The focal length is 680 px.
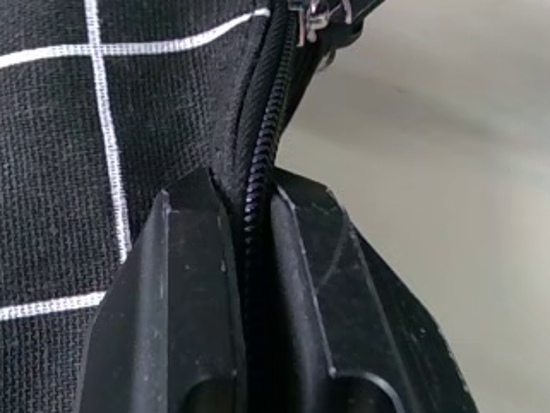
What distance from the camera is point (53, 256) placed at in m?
0.10

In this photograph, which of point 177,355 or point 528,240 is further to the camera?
point 528,240

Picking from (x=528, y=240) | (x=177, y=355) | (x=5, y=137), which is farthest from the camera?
(x=528, y=240)

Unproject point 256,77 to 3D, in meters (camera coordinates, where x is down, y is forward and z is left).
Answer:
(-0.019, 0.097, 0.003)

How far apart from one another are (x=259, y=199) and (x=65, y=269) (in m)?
0.04

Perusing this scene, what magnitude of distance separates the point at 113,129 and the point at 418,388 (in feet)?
0.21

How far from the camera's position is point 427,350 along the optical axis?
67mm

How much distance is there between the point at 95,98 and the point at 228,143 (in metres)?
0.03

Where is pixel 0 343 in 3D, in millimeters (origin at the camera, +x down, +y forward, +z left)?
(21, 101, 42)

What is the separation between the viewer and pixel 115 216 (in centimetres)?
10.2

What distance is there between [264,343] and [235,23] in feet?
0.18

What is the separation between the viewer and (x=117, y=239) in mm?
101

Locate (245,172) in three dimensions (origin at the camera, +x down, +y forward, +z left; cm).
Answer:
(-0.4, 8.6, 0.4)

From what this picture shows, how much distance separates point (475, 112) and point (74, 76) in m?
0.13

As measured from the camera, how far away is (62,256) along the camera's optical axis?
103 millimetres

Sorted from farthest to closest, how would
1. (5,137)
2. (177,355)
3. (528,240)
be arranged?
1. (528,240)
2. (5,137)
3. (177,355)

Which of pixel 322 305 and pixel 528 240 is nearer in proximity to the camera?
pixel 322 305

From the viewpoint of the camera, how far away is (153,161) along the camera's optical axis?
104mm

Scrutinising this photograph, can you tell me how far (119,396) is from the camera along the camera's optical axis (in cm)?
6.1

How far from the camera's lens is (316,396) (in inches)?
2.52

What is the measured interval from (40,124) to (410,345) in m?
0.07

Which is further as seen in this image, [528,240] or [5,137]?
[528,240]

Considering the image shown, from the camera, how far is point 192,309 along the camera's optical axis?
6.5 centimetres
